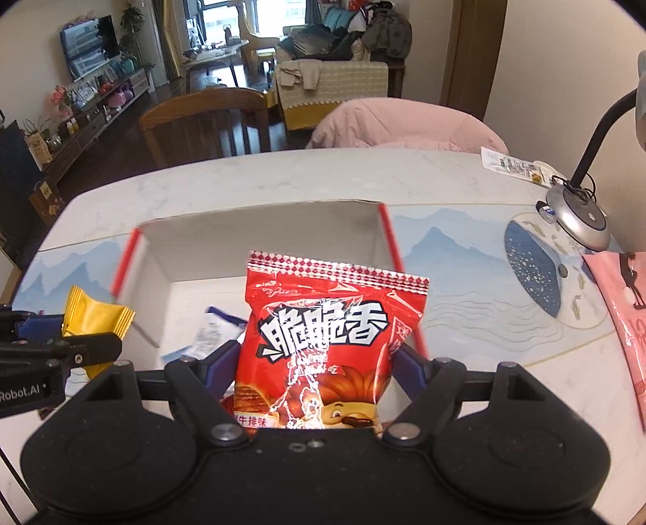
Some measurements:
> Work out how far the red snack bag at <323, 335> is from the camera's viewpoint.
12.9 centimeters.
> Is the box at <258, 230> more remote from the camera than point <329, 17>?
No.
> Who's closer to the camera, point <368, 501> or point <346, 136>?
Point <368, 501>.
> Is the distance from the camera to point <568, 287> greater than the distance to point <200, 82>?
No.
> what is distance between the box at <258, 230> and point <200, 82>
396.2 centimeters.
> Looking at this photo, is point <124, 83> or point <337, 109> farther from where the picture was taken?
Point <124, 83>.
